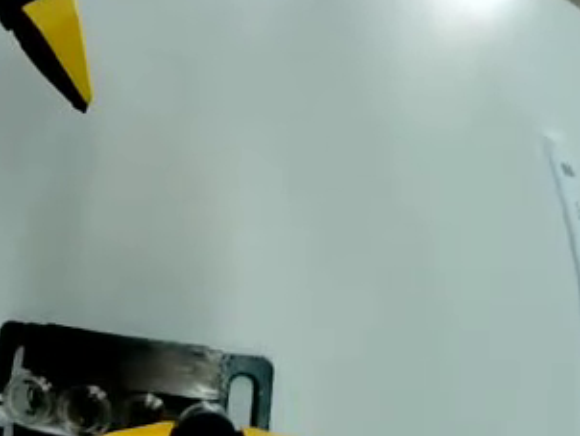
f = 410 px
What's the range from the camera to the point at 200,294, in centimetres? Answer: approx. 19.8 centimetres
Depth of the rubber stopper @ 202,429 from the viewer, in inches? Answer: approx. 4.5 inches
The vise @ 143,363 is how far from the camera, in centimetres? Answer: approx. 13.8 centimetres
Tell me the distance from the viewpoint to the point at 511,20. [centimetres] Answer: approx. 44.8 centimetres
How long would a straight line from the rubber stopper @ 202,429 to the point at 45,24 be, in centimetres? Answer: approx. 15.1 centimetres
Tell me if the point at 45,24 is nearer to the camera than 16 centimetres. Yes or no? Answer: yes
